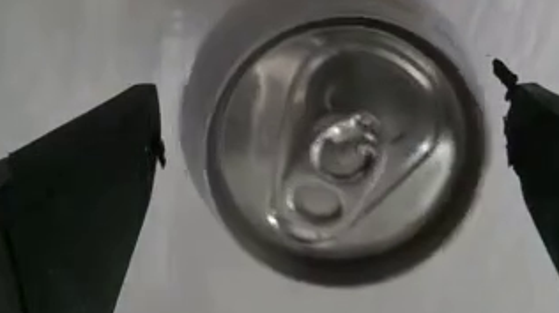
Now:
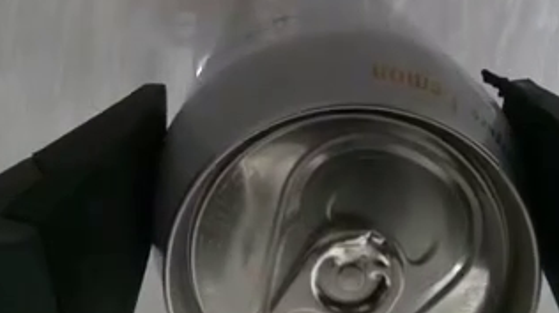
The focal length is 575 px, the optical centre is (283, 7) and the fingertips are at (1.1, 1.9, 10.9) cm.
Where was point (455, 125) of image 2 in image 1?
[421, 30]
